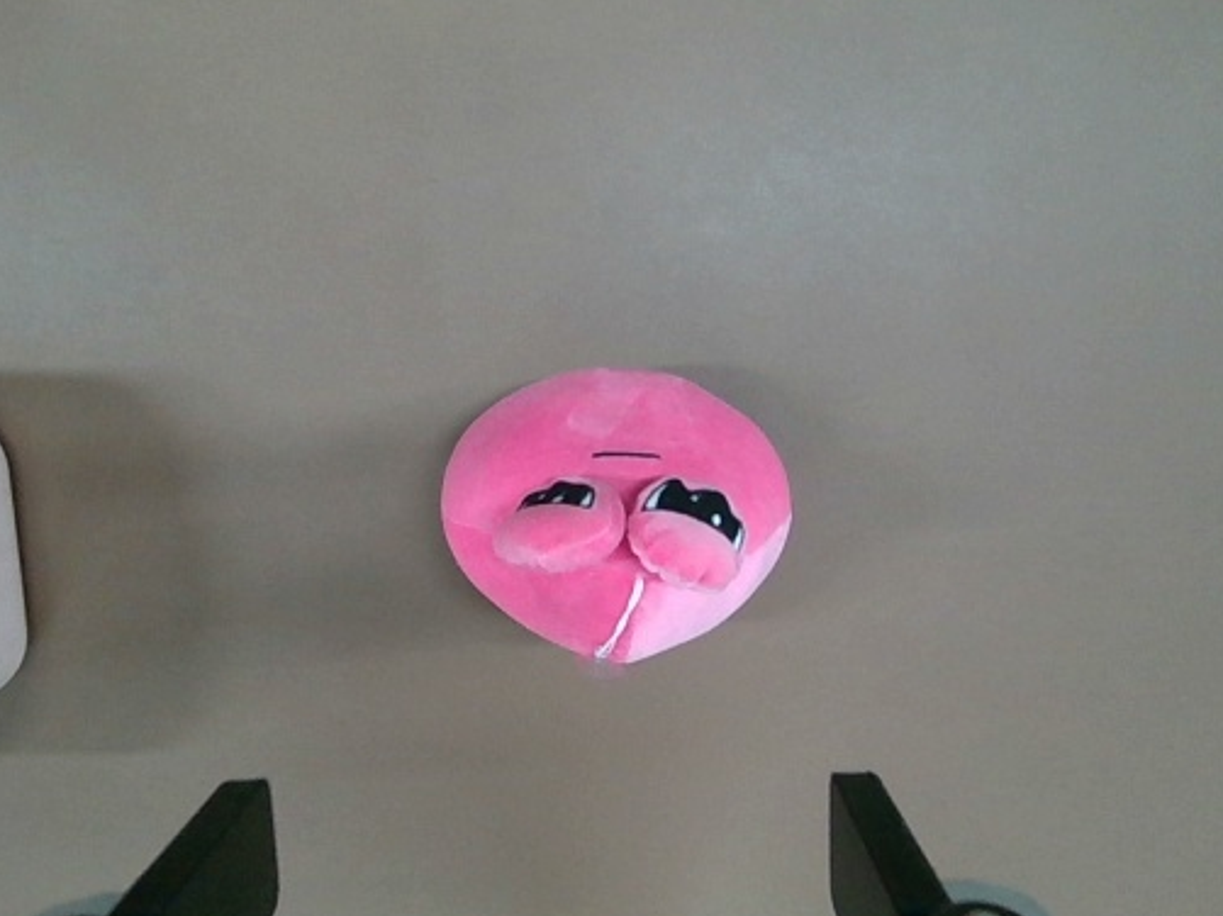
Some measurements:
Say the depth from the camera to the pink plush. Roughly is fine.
roughly 43 cm
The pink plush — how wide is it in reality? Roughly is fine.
roughly 17 cm
